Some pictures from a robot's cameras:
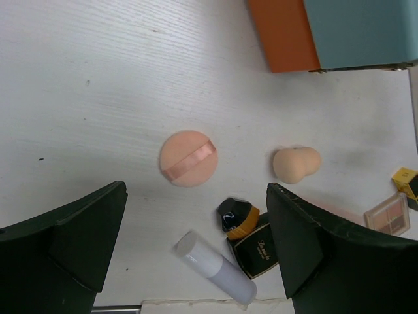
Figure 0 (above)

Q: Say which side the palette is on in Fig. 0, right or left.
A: right
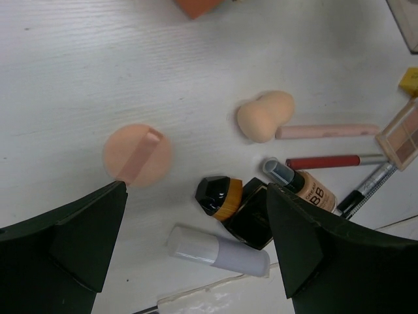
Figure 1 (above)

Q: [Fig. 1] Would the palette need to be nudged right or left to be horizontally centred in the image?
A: left
